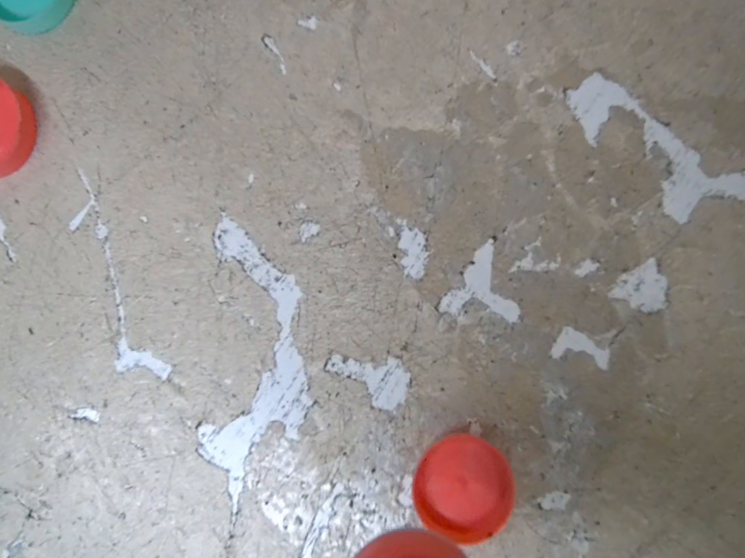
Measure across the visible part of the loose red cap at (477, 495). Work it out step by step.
Real size ≈ 2.7 cm
Edge pixels: (419, 462), (510, 514)
Size in the image = √((510 − 419)² + (514 − 462)²) = 105 px
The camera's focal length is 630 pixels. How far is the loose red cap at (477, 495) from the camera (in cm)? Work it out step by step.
Depth = focal length × real size ÷ size in the image = 630 × 2.7 ÷ 105 = 16.2 cm
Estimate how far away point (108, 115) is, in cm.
17.5
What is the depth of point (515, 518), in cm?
17.1
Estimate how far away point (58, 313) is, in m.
0.174
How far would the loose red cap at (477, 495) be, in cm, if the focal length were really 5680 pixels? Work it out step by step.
Depth = focal length × real size ÷ size in the image = 5680 × 2.7 ÷ 105 = 146.1 cm
